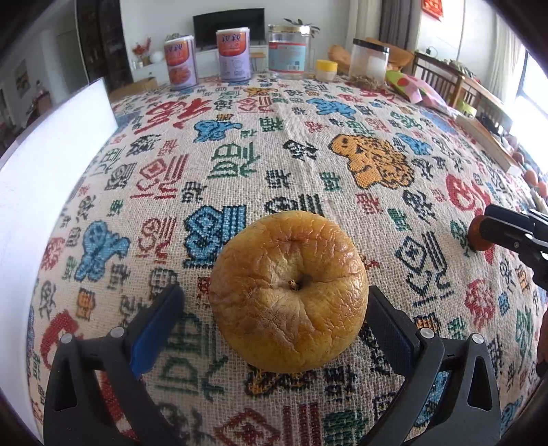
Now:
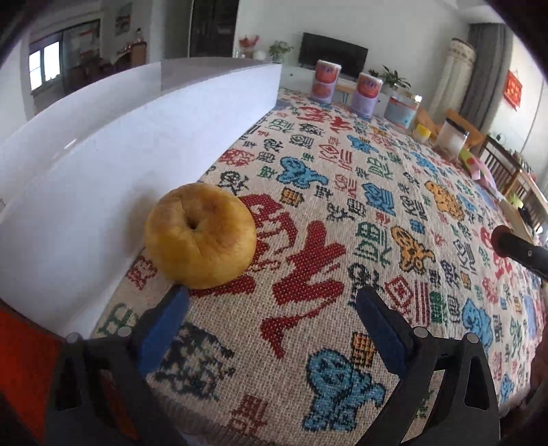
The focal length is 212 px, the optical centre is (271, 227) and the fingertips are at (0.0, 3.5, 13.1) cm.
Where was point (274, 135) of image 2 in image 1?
[93, 185]
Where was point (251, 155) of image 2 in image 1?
[62, 242]
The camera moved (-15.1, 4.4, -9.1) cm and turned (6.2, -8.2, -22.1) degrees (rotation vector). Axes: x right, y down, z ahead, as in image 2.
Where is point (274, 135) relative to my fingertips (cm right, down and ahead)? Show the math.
Match in image 1: (93, 185)
Lens distortion: too large to triangulate
Depth by eye ≈ 29.8 cm
Right of the camera ≈ 0.4 cm
Down from the camera ≈ -13.8 cm
Offset = (right, down, depth) - fingertips = (0.4, -13.8, 29.8) - (0.0, 3.5, 13.1) = (0.4, -17.3, 16.7) cm
Would the fingertips close on that exact spot? no
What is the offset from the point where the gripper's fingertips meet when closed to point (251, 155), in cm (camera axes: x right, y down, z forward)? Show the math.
Match in image 1: (62, 242)
Lens distortion: too large to triangulate
Depth by eye ≈ 24.8 cm
Right of the camera ≈ -2.4 cm
Down from the camera ≈ -8.7 cm
Offset = (right, down, depth) - fingertips = (-2.4, -8.7, 24.8) - (0.0, 3.5, 13.1) = (-2.4, -12.2, 11.7) cm
Would the fingertips close on that exact spot? no
